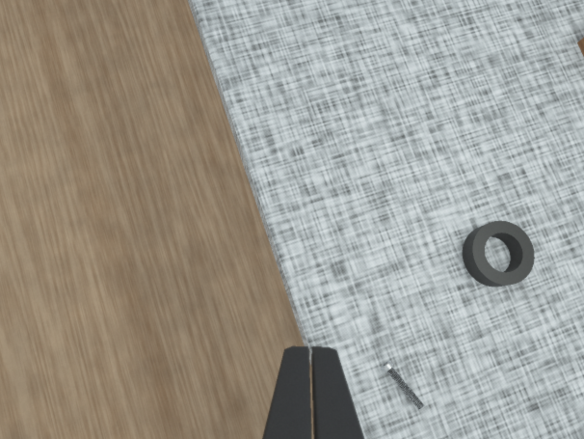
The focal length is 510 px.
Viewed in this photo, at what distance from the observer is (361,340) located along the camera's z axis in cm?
40.1

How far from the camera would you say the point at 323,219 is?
16.46 inches

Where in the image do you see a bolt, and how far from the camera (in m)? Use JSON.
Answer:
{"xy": [402, 384], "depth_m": 0.390}

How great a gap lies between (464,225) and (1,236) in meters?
0.930

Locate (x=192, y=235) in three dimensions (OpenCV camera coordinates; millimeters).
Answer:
(-207, 34, 1059)

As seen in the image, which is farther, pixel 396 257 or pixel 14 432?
pixel 14 432

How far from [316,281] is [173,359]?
0.686m

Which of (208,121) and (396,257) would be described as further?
(208,121)

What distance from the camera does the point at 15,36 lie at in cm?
110.7

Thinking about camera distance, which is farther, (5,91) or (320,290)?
(5,91)

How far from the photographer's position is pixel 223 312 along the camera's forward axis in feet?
3.390

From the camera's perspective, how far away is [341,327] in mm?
401

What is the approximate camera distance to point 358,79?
449 millimetres

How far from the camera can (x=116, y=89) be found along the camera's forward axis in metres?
1.107

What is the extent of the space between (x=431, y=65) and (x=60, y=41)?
37.27 inches

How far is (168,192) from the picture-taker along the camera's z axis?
107.2 centimetres

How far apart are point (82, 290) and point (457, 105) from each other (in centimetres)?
82.7

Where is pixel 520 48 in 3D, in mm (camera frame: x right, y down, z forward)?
(212, -158, 475)
